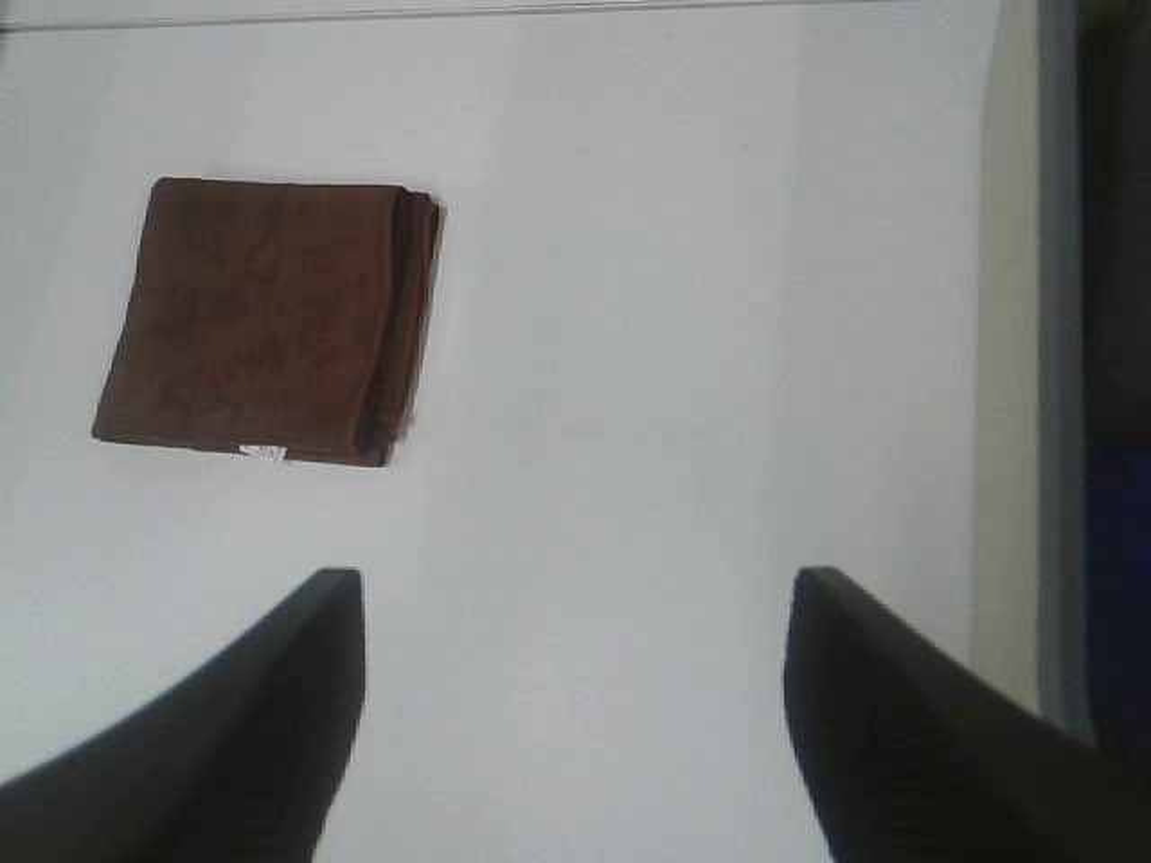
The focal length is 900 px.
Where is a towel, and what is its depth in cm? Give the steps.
Pixel: (272, 322)
Edges: (255, 446), (281, 184)
Span in the image = √((281 − 255)² + (446 − 184)²) = 263 px
Real span ≈ 14.7 cm
Depth = focal length × real span ÷ span in the image = 900 × 14.7 ÷ 263 = 50.3 cm
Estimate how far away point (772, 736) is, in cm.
38.3
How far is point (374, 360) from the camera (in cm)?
45.9
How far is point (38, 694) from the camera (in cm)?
47.4
